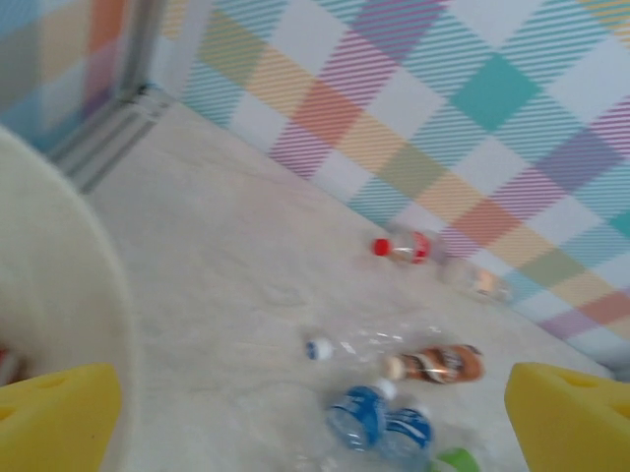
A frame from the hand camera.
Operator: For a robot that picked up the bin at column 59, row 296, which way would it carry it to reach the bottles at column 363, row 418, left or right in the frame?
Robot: right
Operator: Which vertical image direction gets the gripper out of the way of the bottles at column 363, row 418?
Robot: up
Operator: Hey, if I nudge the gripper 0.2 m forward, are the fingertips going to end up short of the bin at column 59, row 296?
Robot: nope
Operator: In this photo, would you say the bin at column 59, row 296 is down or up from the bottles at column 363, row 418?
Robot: up
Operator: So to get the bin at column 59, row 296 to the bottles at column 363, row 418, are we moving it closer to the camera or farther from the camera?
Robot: farther
